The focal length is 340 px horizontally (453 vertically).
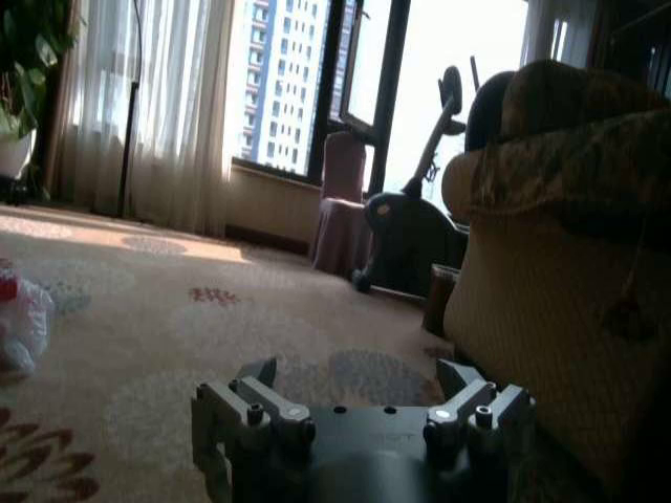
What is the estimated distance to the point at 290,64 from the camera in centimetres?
308.9

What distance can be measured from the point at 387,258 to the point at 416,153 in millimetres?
1273

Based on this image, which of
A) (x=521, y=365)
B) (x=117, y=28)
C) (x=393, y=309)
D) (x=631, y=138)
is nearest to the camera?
(x=631, y=138)

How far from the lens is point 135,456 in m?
0.58

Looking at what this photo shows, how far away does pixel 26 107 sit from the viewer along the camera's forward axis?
2048 mm

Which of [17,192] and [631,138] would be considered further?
[17,192]

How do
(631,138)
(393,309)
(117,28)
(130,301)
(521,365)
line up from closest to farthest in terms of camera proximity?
1. (631,138)
2. (521,365)
3. (130,301)
4. (393,309)
5. (117,28)

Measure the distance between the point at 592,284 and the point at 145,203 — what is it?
9.755 feet

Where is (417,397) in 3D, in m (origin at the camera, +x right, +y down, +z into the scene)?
(0.237, 0.323, 1.029)

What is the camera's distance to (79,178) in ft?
8.85

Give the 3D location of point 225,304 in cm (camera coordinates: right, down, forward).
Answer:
(-46.3, 15.0, 138.6)

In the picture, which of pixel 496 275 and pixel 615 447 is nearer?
pixel 615 447

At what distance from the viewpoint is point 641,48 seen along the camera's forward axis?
2865 millimetres

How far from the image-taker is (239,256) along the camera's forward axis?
7.679ft

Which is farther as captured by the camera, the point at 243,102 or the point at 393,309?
the point at 243,102

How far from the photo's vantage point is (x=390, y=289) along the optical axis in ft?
7.81

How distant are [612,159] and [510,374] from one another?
55.3cm

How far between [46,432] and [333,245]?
2067 mm

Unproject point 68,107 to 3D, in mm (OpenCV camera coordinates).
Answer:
(-2112, -866, 2640)

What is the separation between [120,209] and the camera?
2.69 m

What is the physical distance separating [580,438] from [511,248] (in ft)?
1.68

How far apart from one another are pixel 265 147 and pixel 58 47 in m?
1.50

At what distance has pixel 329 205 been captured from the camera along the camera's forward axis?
8.699 feet
